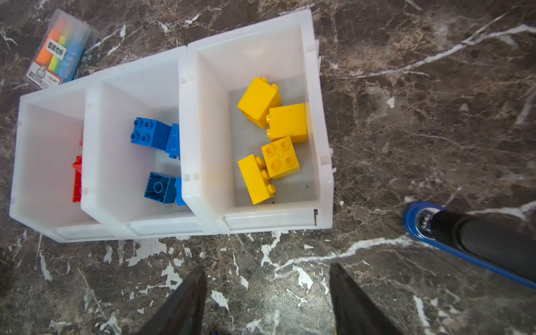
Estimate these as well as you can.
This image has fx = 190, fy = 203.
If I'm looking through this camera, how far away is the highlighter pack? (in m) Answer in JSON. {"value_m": 0.323}
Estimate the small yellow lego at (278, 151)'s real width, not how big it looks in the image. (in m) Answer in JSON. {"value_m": 0.030}
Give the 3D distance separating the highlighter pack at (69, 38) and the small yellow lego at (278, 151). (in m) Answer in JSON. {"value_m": 0.422}
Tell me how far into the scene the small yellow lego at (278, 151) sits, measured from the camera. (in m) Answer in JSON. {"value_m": 0.192}
